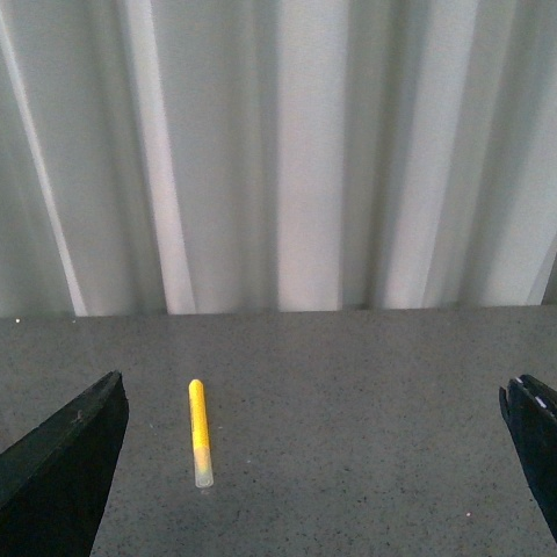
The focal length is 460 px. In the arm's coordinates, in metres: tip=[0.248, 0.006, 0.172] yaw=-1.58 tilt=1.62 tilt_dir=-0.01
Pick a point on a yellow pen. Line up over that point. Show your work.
Yellow pen: pixel (201, 438)
Where the gripper would land: below the image
Error right in the image ≈ -0.083 m
Error up in the image ≈ 0.251 m
Image right, in the arm's axes = (cos(yaw), sin(yaw)) = (cos(-1.58), sin(-1.58)) = (-0.009, -1.000)
Image up, in the arm's axes = (-sin(yaw), cos(yaw)) = (1.000, -0.009)
Move = error right · image right + error up · image up = -0.083 · (-0.009, -1.000) + 0.251 · (1.000, -0.009) = (0.252, 0.081) m
Goal = tip + move = (0.248, 0.006) + (0.252, 0.081) = (0.500, 0.087) m
Distance to move = √(0.252² + 0.081²) = 0.265 m
Already lined up (within 0.02 m)? 0.265 ≥ 0.02, so no
